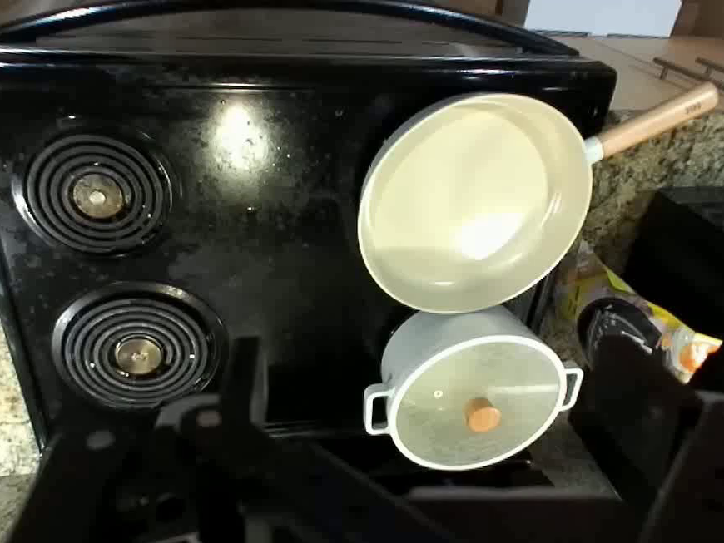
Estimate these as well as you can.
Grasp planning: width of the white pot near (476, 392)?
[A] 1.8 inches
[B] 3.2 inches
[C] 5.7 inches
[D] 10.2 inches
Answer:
D
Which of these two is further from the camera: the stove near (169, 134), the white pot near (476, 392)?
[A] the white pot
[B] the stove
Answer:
A
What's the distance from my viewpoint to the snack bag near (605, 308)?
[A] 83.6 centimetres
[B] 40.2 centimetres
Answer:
A
